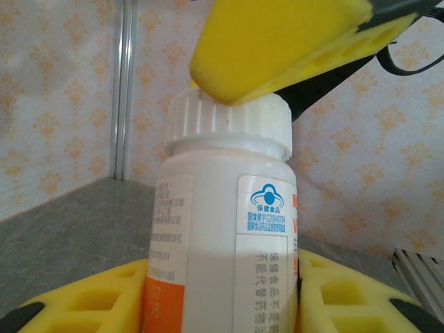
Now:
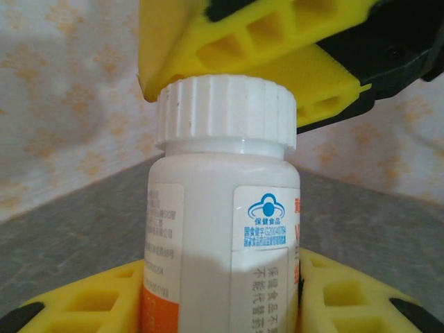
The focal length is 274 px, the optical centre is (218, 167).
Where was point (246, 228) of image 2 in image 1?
moved
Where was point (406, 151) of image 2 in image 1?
[301, 193]
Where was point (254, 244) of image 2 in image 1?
moved
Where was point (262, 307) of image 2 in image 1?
moved
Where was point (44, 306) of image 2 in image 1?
on the gripper
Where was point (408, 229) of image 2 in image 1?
hidden
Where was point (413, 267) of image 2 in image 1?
hidden
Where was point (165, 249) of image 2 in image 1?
moved
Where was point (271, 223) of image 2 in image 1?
moved
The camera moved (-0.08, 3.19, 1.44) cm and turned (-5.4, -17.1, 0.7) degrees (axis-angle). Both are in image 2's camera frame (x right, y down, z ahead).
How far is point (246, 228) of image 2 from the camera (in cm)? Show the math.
Same point in image 1: it moved, so can't triangulate
Estimated depth ~ 6.2 cm
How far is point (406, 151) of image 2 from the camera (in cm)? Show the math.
Same point in image 1: (301, 193)
Lens distortion: small
Corrected for the turn = (301, 193) rotated by (5.4, 17.1, -0.7) degrees = (402, 167)
Shift in y = 167 - 151 = 16 px
Pixels from centre = 167 - 167 = 0 px
Depth = (focal length * move down - pixels from centre * move ahead) / shift = (274 * 3.19 - 0 * 1.44) / 16 = (874.06 - 0) / 16 = 874.06 / 16 = 54.6 cm
